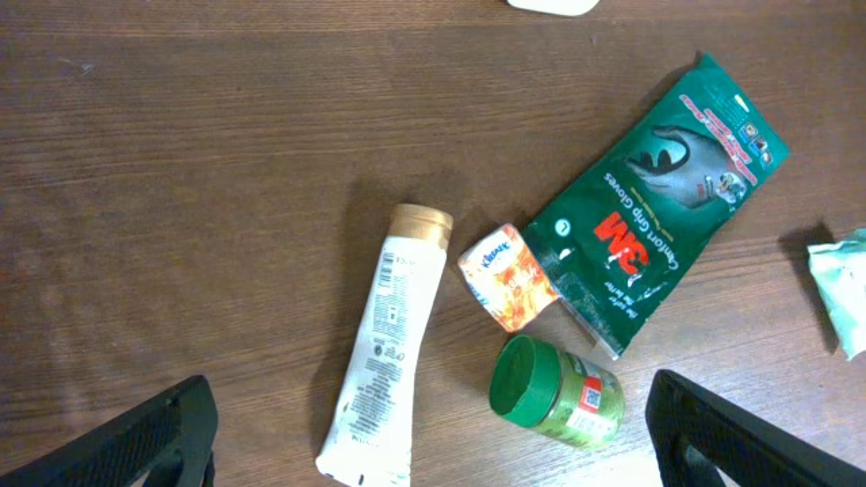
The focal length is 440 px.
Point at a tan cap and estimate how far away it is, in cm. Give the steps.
Location: (420, 222)
Endpoints: (391, 216), (450, 232)
Span in pixels = sqrt((450 - 391)**2 + (232 - 216)**2) = 61 px
Real span ~ 4.6 cm
Depth = focal length * real span / span in pixels = 440 * 4.6 / 61 = 33.2 cm
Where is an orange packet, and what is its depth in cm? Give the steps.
Location: (506, 277)
Endpoints: (481, 240), (531, 318)
Span in pixels = sqrt((531 - 481)**2 + (318 - 240)**2) = 93 px
Real span ~ 7.4 cm
Depth = focal length * real span / span in pixels = 440 * 7.4 / 93 = 35.0 cm
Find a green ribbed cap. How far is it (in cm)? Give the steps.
Location: (524, 384)
Endpoints: (512, 421), (539, 341)
Span in pixels = sqrt((539 - 512)**2 + (421 - 341)**2) = 84 px
Real span ~ 6.1 cm
Depth = focal length * real span / span in pixels = 440 * 6.1 / 84 = 32.0 cm
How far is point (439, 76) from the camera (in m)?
0.385
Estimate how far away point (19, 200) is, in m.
0.301
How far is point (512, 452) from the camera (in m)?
0.370
